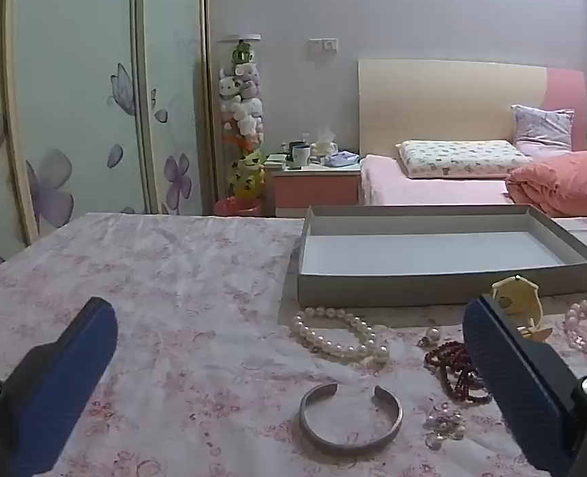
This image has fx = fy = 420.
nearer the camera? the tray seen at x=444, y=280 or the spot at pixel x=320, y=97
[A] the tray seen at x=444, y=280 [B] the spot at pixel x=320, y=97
A
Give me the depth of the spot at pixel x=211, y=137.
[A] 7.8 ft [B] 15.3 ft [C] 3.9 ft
A
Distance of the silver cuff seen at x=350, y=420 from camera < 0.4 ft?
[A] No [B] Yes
A
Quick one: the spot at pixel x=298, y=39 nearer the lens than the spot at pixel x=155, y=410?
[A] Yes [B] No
B
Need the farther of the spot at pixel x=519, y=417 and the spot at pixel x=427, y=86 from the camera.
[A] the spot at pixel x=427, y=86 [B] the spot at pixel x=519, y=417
A
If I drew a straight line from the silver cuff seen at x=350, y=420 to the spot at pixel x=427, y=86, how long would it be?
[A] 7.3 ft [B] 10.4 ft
A
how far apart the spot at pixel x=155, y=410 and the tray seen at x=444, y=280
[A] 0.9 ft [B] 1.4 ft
A
